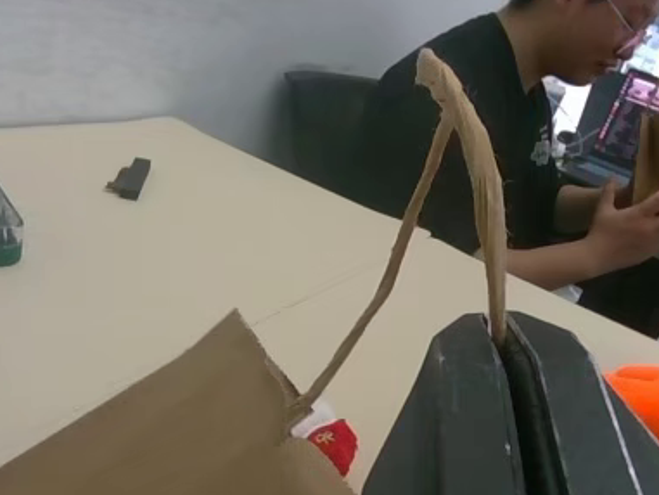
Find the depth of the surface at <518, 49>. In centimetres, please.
94.4 cm, roughly.

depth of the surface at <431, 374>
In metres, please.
About 0.075 m.

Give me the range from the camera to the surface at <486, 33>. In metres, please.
Roughly 0.930 m from the viewpoint.

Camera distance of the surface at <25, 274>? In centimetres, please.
51.9 cm, roughly.

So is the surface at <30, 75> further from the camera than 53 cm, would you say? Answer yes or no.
yes

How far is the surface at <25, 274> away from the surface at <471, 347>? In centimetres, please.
roughly 49.8 cm

